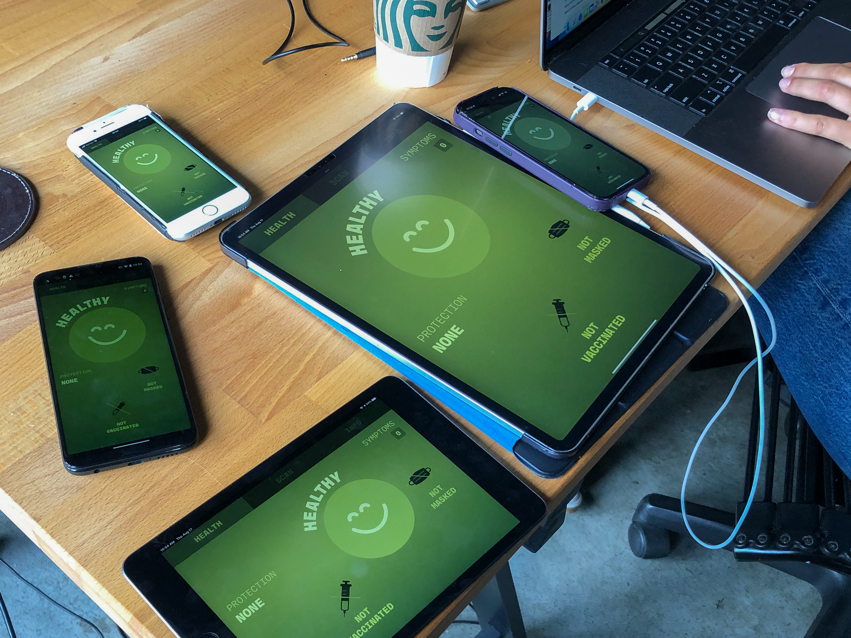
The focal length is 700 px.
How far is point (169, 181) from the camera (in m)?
0.628
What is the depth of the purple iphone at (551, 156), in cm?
67.9
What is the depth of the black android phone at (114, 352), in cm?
52.0
